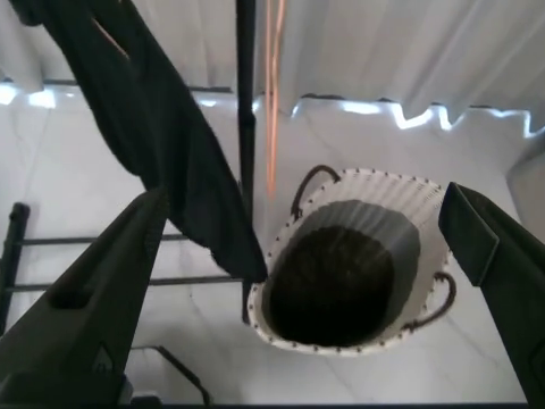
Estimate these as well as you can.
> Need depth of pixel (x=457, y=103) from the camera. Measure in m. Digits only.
1.374
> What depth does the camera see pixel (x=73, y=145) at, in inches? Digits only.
51.3
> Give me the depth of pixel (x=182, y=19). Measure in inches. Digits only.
44.6
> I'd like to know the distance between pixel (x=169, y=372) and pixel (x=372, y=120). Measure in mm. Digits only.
1129
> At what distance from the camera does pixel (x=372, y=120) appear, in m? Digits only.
1.436
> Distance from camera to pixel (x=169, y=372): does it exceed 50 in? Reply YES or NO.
NO.
